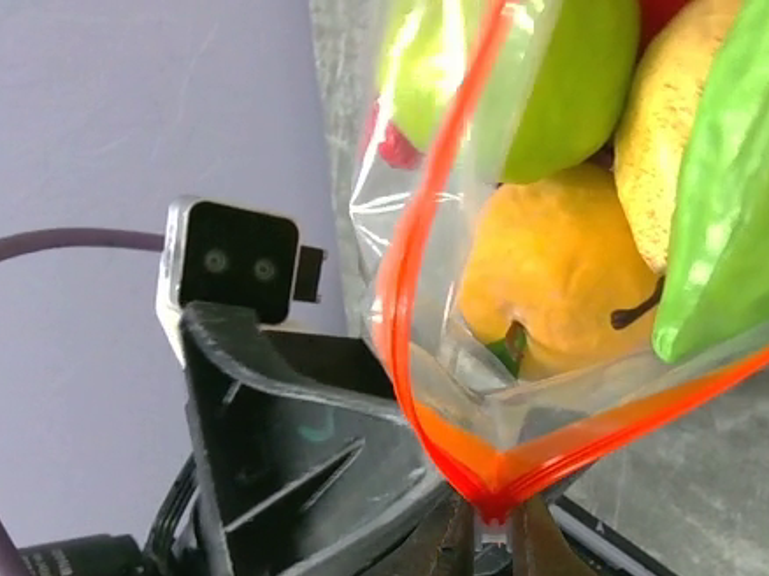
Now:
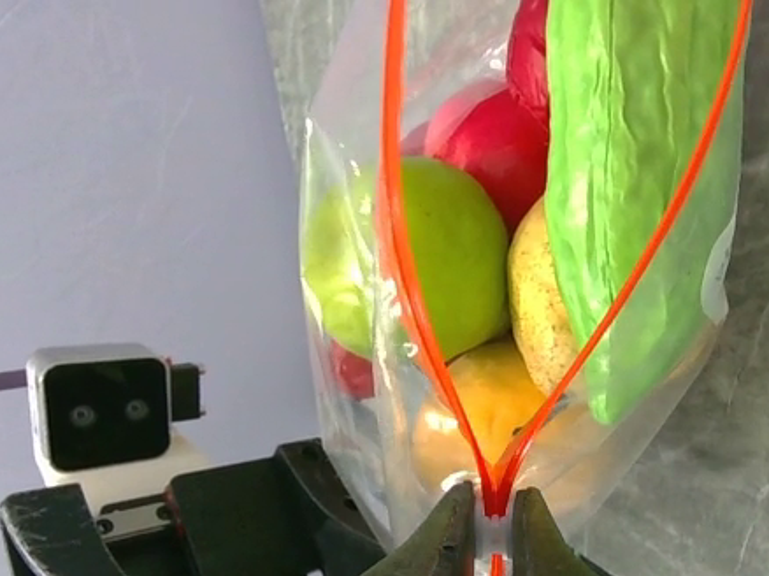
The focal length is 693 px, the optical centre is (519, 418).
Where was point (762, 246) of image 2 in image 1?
out of view
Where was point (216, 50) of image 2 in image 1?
out of view
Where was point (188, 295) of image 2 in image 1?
hidden
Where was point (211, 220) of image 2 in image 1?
[231, 156]
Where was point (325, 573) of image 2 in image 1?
hidden
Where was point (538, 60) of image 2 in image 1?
out of view
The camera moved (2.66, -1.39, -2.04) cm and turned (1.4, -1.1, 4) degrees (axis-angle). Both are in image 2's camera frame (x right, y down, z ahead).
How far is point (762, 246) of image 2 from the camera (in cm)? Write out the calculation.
Same point in image 1: out of view, so can't triangulate
Depth by eye ≈ 24.5 cm
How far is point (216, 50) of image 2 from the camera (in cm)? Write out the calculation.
Same point in image 1: out of view, so can't triangulate
Depth by eye ≈ 54.7 cm
